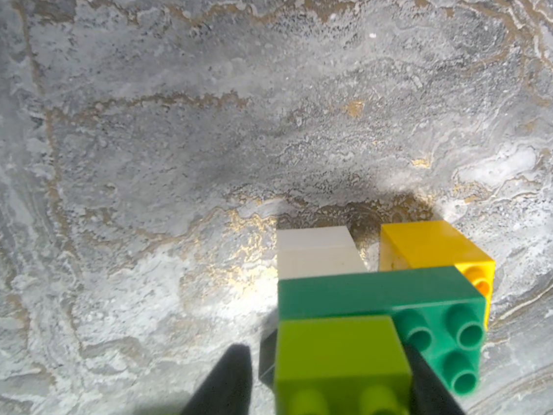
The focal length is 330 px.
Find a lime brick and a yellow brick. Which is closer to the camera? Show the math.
Lime brick: at (344, 370), depth: about 6.9 cm
Yellow brick: at (425, 244), depth: about 13.1 cm
Comparison: 6.9 < 13.1
Closer: lime brick
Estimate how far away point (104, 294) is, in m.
0.141
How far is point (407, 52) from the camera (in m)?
0.133
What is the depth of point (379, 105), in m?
0.137
